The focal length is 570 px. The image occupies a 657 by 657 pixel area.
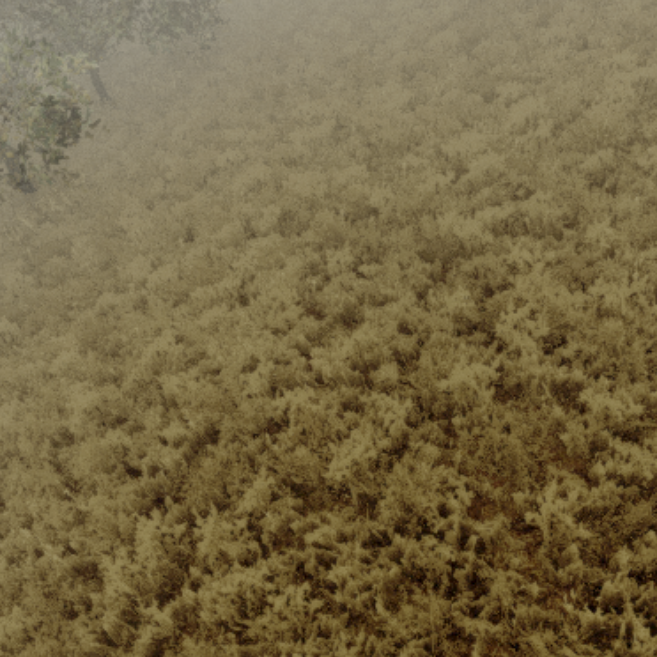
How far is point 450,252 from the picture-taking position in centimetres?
894

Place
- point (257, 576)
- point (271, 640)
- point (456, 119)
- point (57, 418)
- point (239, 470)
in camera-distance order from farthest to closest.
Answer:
point (456, 119)
point (57, 418)
point (239, 470)
point (257, 576)
point (271, 640)

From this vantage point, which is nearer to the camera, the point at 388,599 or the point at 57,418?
the point at 388,599

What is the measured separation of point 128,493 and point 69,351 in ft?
11.5

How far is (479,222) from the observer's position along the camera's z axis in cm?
870

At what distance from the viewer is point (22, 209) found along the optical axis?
15009 millimetres

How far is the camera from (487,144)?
1047 cm

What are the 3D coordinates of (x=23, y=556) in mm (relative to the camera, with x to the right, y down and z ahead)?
(-3677, 2751, 6219)

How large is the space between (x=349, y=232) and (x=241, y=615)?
5.96 m

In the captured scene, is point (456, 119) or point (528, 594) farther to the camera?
point (456, 119)

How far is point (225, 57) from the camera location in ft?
65.5

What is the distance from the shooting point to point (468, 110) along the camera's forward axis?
12177 millimetres

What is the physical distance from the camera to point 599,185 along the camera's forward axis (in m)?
9.26

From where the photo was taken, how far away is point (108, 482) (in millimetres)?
6558

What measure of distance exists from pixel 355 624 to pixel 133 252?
8.80 meters

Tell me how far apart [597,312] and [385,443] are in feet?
10.1

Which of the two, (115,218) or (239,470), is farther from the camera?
(115,218)

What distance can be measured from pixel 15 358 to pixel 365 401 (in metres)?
6.38

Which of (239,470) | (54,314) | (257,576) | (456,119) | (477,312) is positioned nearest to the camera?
(257,576)

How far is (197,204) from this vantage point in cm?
1152

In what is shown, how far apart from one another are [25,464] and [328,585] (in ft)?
15.6

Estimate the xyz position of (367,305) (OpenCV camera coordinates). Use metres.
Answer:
(0.52, -0.29, 8.25)

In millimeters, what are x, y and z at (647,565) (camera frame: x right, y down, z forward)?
(2548, 1934, 4655)
